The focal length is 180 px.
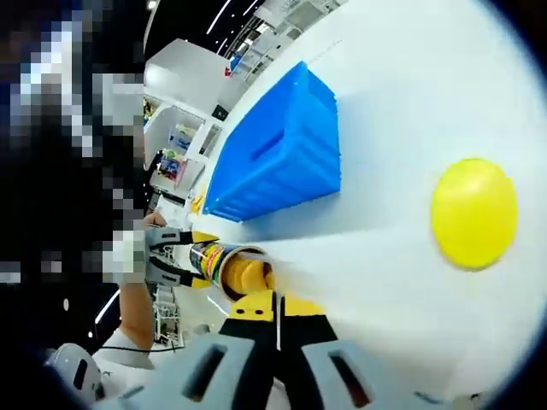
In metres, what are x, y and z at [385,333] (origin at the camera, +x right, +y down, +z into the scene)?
(0.069, 0.086, 0.083)

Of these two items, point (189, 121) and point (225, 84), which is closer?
point (189, 121)

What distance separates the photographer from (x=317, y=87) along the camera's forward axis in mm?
178

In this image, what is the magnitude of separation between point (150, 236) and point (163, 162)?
4.059 feet

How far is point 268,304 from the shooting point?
0.088m

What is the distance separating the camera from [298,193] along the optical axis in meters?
0.177

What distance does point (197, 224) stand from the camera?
699 millimetres

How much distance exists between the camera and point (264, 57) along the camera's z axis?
183.7 centimetres

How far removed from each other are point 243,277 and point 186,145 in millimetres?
1502

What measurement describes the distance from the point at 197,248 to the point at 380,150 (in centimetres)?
28.4

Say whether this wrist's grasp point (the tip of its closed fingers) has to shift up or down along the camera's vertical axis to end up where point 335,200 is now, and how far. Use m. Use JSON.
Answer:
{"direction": "up", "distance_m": 0.060}

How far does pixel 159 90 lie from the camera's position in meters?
2.081

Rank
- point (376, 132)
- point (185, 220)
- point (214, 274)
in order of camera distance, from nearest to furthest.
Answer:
point (376, 132)
point (214, 274)
point (185, 220)

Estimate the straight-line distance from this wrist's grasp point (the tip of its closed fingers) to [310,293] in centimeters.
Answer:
3.6

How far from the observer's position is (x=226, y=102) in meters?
2.494

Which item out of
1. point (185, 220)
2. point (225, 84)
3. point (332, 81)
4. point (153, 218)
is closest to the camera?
point (332, 81)

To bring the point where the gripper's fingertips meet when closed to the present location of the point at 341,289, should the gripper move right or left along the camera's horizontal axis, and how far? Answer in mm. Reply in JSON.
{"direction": "right", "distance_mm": 35}

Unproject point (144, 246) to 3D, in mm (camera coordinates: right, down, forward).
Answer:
(-218, 65, 217)

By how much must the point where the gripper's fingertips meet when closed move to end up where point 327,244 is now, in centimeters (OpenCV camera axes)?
(2.8, -2.0, 2.7)

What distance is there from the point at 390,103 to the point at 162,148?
1755 millimetres

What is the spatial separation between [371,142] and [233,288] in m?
0.190

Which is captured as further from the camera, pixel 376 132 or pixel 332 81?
pixel 332 81

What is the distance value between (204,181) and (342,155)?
86.5cm

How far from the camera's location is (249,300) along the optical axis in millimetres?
93

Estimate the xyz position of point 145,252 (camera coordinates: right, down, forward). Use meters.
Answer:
(-0.219, 0.075, 0.218)

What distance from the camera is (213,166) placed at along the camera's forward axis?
813 millimetres

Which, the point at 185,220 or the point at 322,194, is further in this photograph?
the point at 185,220
